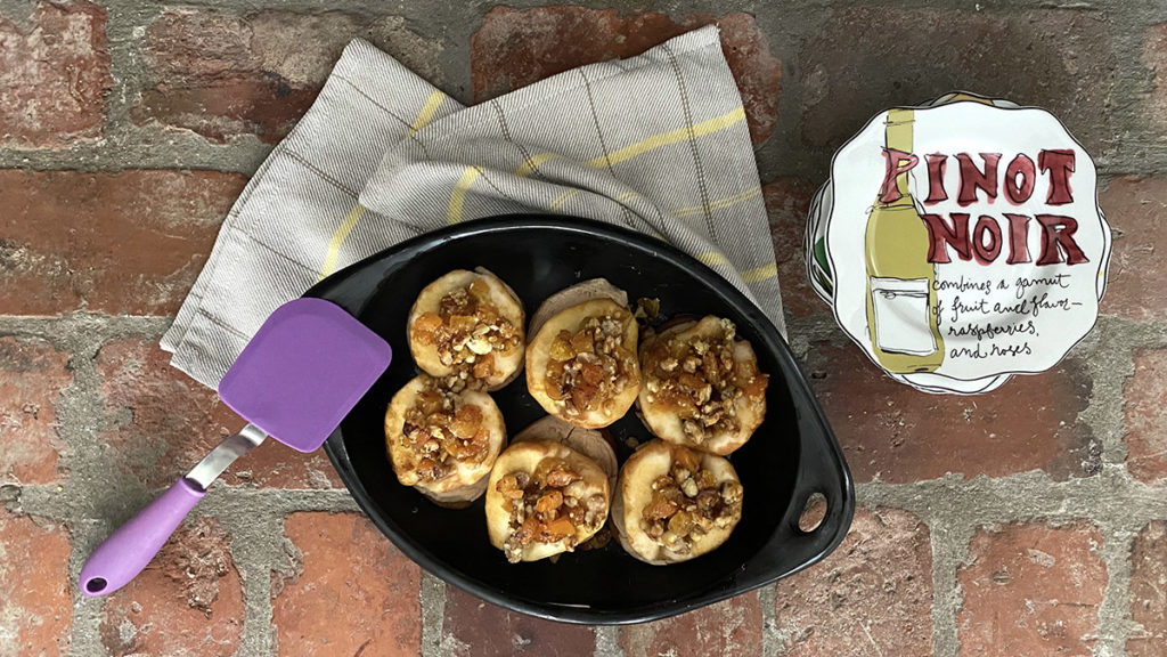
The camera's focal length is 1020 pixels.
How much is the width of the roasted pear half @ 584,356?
approx. 6.6 centimetres
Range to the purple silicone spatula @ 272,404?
approx. 59.6 centimetres
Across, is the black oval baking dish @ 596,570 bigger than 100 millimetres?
yes
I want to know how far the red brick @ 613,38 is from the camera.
approx. 68.4 centimetres
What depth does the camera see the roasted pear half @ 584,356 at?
approx. 60.5 centimetres
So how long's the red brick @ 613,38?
approx. 20.9 centimetres
